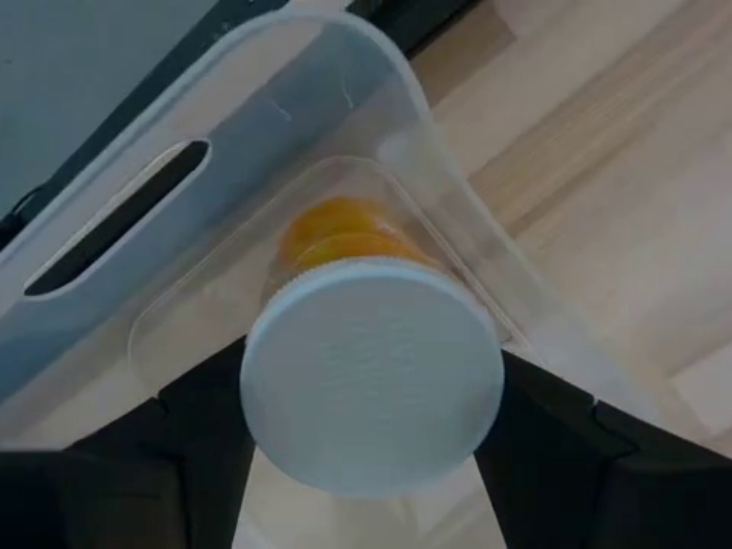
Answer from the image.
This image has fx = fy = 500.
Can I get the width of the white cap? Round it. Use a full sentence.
Measured across, the white cap comes to 4 cm.
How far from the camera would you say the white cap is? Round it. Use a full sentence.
The depth of the white cap is 8 cm.
